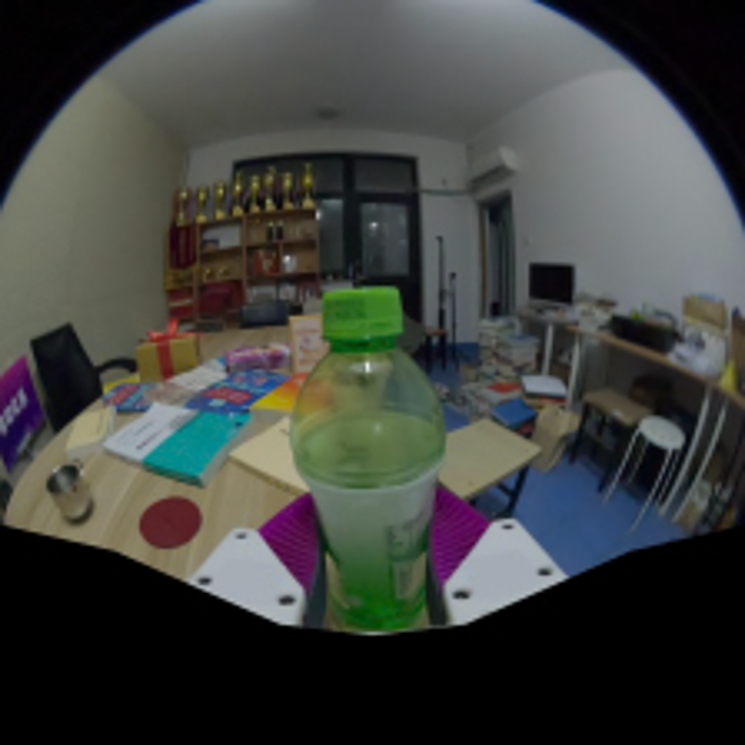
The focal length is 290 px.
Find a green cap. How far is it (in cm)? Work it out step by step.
Pixel: (364, 314)
Edges: (324, 314), (400, 314)
Span in the image = 400 - 324 = 76 px
Physical span: about 2.4 cm
Distance from the camera = focal length * physical span / span in the image = 290 * 2.4 / 76 = 9.2 cm
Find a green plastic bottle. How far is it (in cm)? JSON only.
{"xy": [367, 427], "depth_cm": 8.4}
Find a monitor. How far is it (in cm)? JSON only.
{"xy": [550, 284], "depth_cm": 206.0}
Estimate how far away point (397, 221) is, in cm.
315.2
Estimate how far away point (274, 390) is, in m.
0.569
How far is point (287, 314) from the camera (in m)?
2.237
